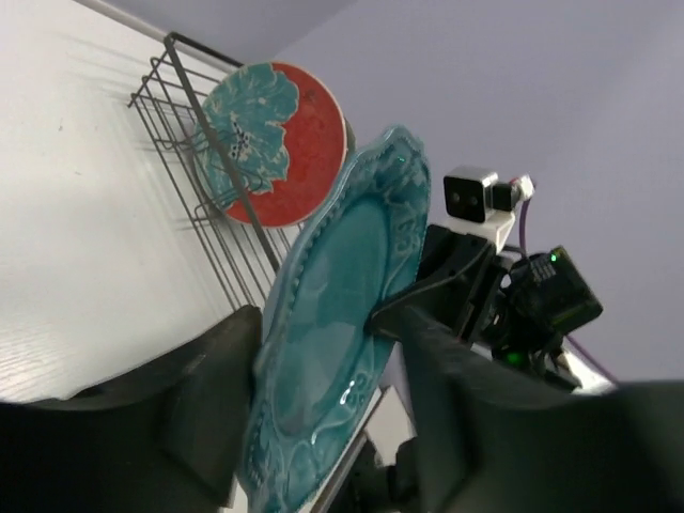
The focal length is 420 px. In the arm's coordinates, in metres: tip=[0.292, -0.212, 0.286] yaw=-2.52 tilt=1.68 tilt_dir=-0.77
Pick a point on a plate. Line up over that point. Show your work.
Plate: at (355, 255)
Spot straight below the gripper: (290, 326)
Offset right in the image ≈ 0.036 m
Offset up in the image ≈ 0.074 m
Image right, in the arm's axes = (cos(yaw), sin(yaw)) = (cos(-2.52), sin(-2.52)) = (-0.813, -0.582)
Image up, in the arm's axes = (-sin(yaw), cos(yaw)) = (0.582, -0.813)
Move = offset right × image right + offset up × image up = 0.036 × (-0.813, -0.582) + 0.074 × (0.582, -0.813) = (0.014, -0.081) m
Goal = tip + move = (0.292, -0.212) + (0.014, -0.081) = (0.306, -0.293) m
Distance to move = √(0.014² + (-0.081)²) = 0.082 m
Lined up before the move (within 0.02 m)? 0.082 ≥ 0.02, so no
